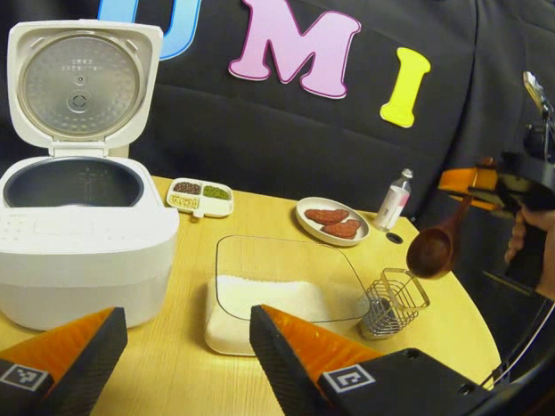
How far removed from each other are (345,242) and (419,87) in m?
0.630

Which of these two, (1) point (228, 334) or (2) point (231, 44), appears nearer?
(1) point (228, 334)

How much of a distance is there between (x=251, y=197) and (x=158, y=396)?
23.83 inches

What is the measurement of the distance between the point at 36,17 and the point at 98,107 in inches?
21.38

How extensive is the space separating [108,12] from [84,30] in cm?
41.7

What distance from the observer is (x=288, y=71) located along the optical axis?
0.697m

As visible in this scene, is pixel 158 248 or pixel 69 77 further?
pixel 69 77

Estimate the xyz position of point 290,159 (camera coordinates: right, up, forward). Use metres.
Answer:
(0.043, 0.156, 0.827)

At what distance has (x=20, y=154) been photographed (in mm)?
586

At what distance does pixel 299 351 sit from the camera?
0.356ft

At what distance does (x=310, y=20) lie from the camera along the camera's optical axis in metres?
0.630

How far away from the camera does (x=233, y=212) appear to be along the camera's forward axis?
666mm

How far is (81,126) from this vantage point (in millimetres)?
358

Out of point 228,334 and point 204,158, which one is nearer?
point 228,334

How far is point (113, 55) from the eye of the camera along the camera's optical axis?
30.8cm

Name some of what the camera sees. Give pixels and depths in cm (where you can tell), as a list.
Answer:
- chopstick holder (395, 300)
- wooden spoon (435, 247)
- lid-up rice cooker (69, 231): 19.1 cm

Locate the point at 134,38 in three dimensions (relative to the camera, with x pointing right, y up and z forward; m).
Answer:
(-0.186, 0.278, 0.302)

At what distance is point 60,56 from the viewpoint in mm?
263
